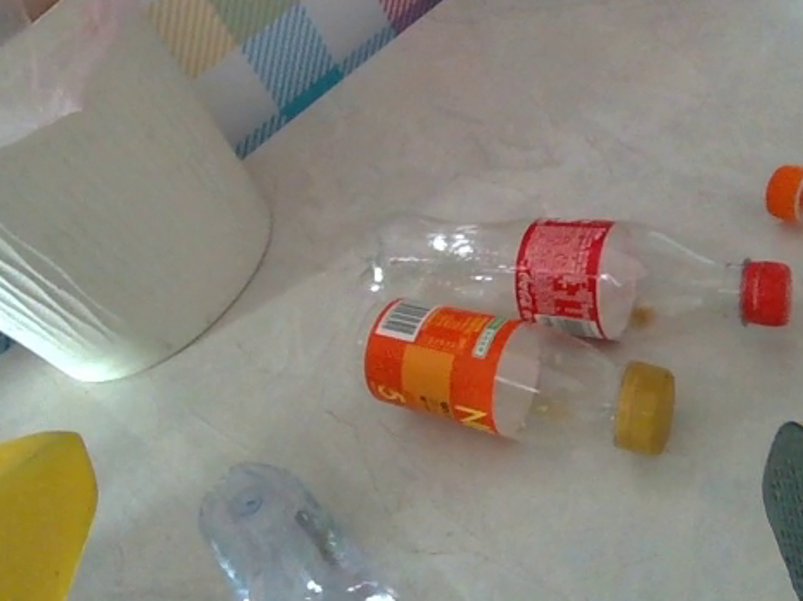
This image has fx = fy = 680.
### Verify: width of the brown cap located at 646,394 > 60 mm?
no

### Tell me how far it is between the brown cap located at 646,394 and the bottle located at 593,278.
~62 mm

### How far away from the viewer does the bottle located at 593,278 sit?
~334 mm

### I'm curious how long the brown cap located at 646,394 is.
~39 mm

